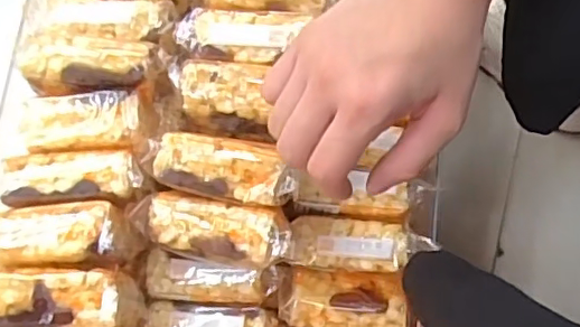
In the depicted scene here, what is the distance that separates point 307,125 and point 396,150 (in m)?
0.048

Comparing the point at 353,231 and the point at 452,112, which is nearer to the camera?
the point at 452,112

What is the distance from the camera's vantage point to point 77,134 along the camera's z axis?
371mm

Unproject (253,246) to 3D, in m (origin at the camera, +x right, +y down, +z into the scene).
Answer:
(-0.021, 0.048, 0.358)

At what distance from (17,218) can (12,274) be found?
32 millimetres

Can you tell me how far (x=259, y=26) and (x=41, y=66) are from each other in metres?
0.132

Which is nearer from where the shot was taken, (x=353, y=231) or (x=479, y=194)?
(x=353, y=231)

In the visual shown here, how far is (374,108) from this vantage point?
0.888 ft

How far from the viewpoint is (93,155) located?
0.375 metres

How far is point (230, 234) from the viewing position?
360 millimetres

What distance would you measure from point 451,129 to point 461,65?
30 mm

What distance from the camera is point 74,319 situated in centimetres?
34.6

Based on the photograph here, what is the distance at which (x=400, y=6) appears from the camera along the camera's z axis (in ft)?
0.932

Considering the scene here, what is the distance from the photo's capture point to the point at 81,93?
0.381 meters

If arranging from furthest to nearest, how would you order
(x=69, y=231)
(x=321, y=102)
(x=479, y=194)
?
1. (x=479, y=194)
2. (x=69, y=231)
3. (x=321, y=102)

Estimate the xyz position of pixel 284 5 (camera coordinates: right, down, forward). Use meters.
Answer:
(-0.003, -0.101, 0.395)

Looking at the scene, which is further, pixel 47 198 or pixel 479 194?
pixel 479 194

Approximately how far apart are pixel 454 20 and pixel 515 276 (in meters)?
0.315

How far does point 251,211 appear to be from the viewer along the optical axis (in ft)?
1.177

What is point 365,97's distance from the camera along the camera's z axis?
27.0 centimetres

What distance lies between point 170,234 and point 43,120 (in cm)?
10.4

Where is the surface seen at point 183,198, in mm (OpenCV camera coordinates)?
(-63, 21, 366)

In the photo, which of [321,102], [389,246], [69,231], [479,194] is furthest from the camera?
[479,194]
